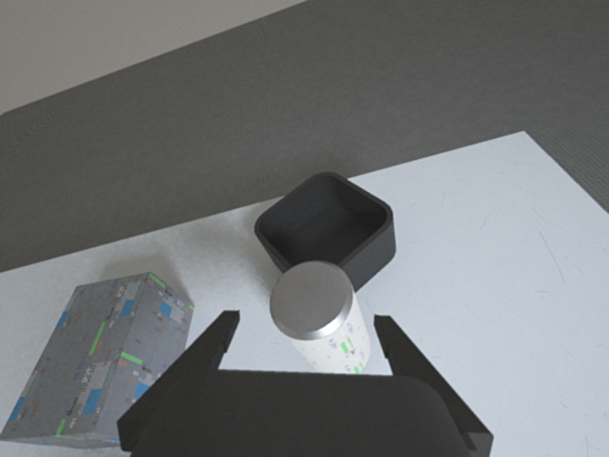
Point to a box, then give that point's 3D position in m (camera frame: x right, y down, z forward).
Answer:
(100, 362), at (-0.188, 0.124, 0.283)

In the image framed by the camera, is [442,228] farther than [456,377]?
Yes

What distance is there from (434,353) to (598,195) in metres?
1.34

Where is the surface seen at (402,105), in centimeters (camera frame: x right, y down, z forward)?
(59.6, -75.0, 187.0)

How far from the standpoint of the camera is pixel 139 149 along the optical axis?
250.0 cm

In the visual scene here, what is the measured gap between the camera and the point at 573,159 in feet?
4.23

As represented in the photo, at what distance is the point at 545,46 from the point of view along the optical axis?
183.4 cm

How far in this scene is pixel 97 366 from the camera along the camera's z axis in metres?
0.28

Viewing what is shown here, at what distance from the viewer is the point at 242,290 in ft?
1.32

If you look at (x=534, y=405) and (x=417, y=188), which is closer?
(x=534, y=405)

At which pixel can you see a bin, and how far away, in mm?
(330, 228), 422 mm

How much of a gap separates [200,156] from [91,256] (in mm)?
1759

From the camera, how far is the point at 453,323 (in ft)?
1.00

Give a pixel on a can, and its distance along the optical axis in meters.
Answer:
(321, 317), 0.217 meters

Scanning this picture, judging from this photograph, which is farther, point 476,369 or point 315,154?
point 315,154

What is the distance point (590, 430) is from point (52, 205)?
9.795ft

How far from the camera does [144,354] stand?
1.009 ft

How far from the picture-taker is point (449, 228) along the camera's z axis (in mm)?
374

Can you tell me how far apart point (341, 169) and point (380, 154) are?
22.3 cm

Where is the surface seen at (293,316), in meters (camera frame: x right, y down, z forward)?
(-0.008, 0.064, 0.223)
